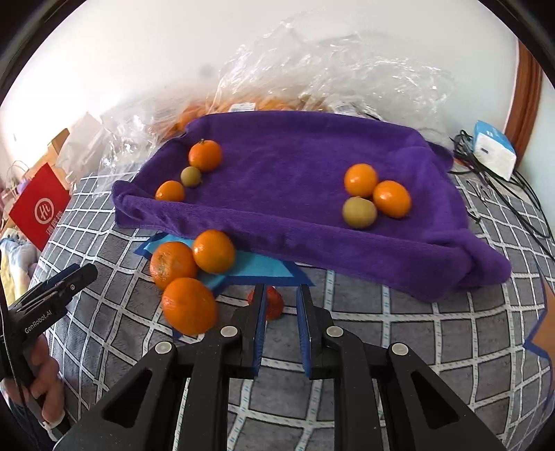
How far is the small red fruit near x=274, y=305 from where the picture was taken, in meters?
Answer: Approx. 0.132 m.
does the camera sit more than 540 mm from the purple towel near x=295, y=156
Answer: No.
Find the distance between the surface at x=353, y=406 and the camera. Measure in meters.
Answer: Approx. 0.041 m.
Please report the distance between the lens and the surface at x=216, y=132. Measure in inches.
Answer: Approx. 11.6 in.
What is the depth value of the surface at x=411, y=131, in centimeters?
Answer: Approx. 22.0 cm.
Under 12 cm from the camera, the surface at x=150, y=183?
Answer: No.
